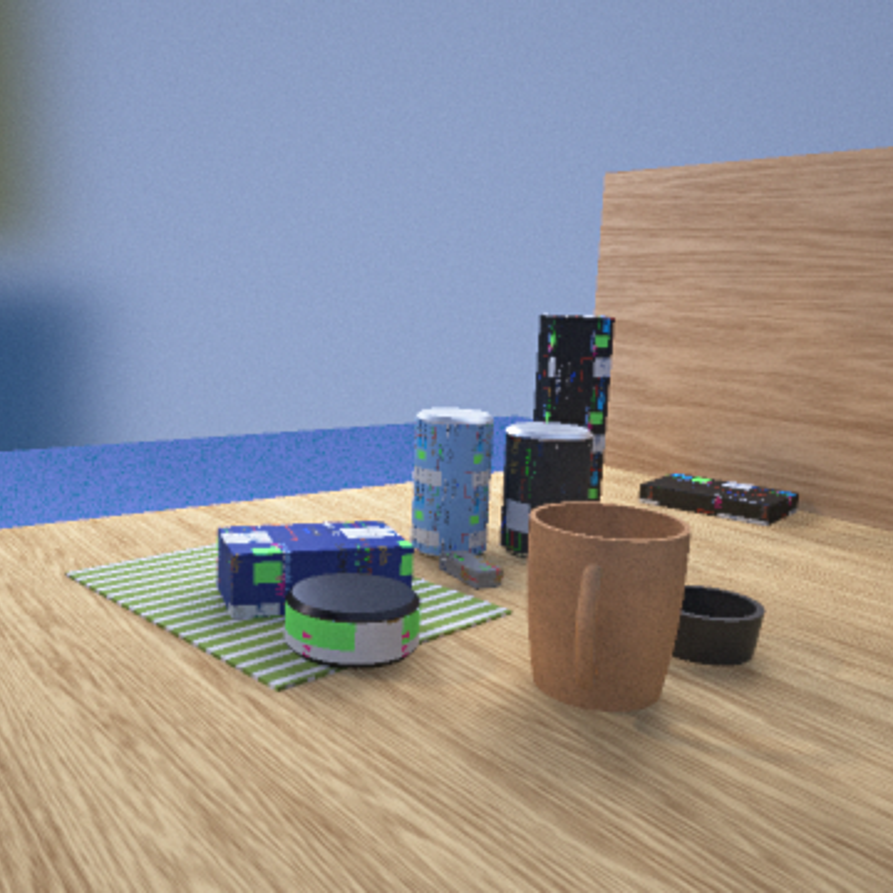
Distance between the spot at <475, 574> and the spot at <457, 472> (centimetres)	9.5
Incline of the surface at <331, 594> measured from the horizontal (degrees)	0
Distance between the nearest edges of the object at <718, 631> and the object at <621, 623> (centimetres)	3.1
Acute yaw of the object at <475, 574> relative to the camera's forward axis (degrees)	32
